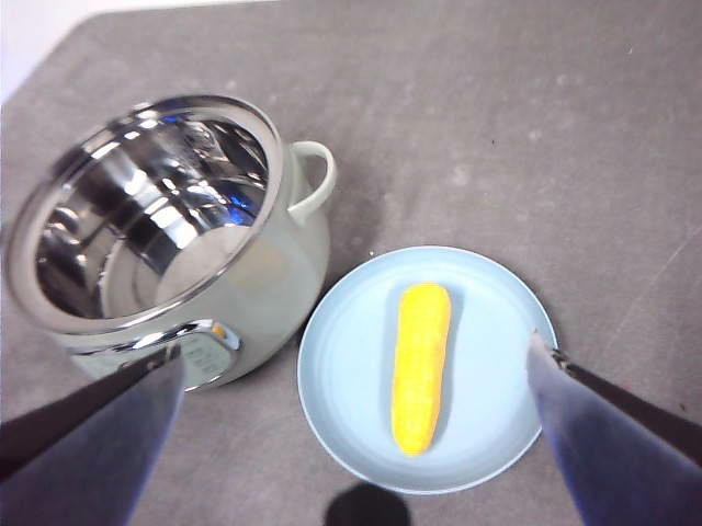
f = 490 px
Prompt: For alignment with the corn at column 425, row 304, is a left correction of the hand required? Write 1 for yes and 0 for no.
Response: 0

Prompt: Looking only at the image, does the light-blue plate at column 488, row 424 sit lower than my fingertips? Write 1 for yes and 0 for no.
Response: 1

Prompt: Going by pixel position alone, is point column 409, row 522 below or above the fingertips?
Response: below

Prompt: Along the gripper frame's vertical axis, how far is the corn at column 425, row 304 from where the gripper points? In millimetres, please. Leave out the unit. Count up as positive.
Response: -100

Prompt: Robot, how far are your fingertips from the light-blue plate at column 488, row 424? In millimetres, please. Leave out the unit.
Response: 266

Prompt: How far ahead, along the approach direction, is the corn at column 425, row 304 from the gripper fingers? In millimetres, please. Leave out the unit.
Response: 235

